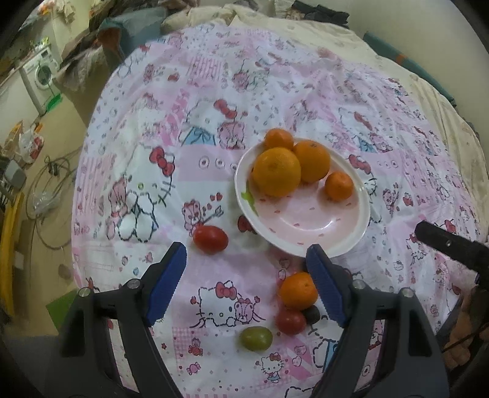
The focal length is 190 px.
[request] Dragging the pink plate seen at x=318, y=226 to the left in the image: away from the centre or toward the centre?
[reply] toward the centre
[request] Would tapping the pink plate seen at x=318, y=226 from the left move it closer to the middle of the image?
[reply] no
